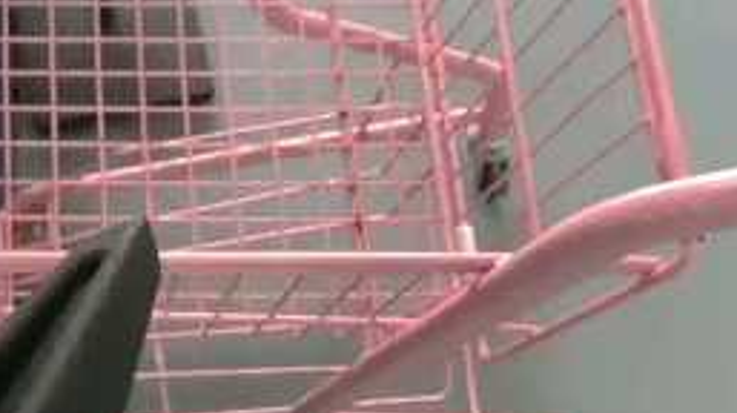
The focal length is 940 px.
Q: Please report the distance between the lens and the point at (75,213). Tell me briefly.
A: The point at (75,213) sits about 110.5 centimetres away.
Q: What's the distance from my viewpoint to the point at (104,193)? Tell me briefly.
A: 109.7 centimetres from the camera.
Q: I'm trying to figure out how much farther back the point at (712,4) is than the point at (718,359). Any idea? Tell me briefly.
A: 23.6 centimetres farther.
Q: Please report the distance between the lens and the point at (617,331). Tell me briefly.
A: Estimated at 113.1 centimetres.
